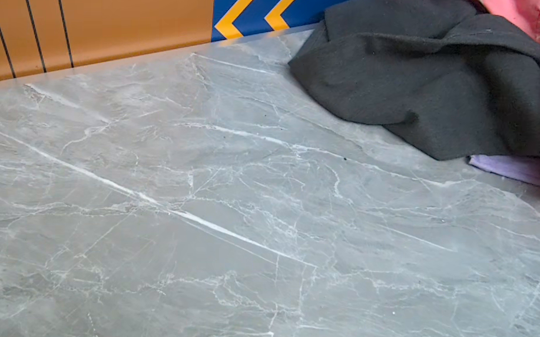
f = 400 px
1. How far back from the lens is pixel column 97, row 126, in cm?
about 40.3 cm
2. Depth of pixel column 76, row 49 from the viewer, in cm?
about 48.3 cm
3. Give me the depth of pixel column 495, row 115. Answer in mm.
about 462 mm
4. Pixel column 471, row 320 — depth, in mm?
about 337 mm
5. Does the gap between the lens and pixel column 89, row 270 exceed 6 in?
yes
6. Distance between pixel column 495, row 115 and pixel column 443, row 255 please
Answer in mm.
about 171 mm
